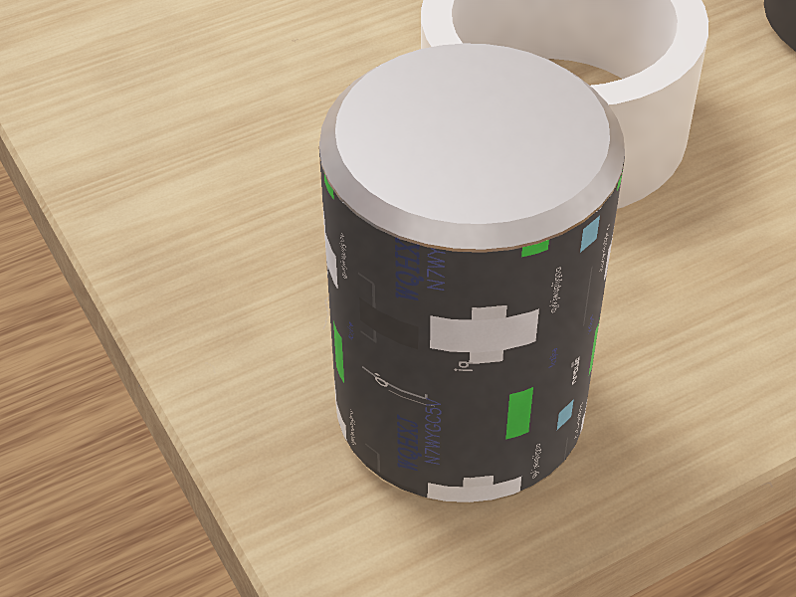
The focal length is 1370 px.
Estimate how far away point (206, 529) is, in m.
0.411
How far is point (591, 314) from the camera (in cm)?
35.0
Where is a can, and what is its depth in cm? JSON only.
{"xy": [467, 265], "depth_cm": 31.2}
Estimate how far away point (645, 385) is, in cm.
41.6
